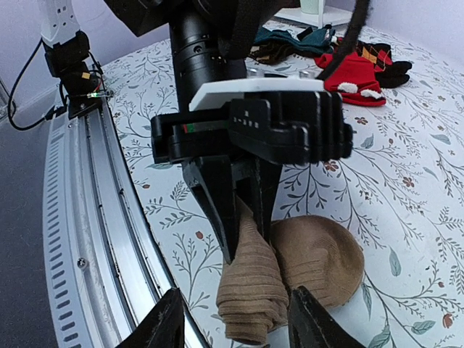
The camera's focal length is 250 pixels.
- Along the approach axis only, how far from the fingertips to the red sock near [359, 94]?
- The red sock near [359, 94] is 242 mm ahead.
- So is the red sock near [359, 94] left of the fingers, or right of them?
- Should be right.
